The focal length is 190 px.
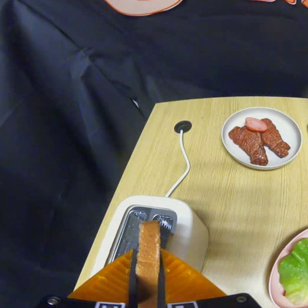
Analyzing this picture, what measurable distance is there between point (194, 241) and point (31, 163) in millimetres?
693

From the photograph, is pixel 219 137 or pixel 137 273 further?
pixel 219 137

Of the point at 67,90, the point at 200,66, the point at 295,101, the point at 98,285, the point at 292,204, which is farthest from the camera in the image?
the point at 67,90

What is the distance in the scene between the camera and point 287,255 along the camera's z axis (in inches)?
9.05

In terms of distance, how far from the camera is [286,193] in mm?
323

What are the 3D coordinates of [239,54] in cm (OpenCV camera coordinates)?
(28.5, -39.6, 51.7)

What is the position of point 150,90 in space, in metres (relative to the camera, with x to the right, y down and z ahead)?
(-0.015, -0.367, 0.913)

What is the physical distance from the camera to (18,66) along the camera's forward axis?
562 mm

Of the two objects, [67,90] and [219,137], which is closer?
[219,137]

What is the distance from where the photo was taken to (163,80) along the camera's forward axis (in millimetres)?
830

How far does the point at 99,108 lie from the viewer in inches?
33.88

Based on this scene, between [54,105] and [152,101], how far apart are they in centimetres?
48.2

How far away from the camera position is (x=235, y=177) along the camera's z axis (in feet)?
1.326

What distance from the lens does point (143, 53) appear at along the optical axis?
72.0 centimetres

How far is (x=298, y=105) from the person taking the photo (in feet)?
1.471

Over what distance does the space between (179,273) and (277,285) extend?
11.16 inches

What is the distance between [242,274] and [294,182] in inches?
9.54

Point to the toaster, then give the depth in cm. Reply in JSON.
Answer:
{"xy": [177, 233], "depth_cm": 21.0}

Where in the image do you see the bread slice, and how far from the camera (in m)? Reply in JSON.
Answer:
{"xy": [148, 256], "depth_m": 0.110}
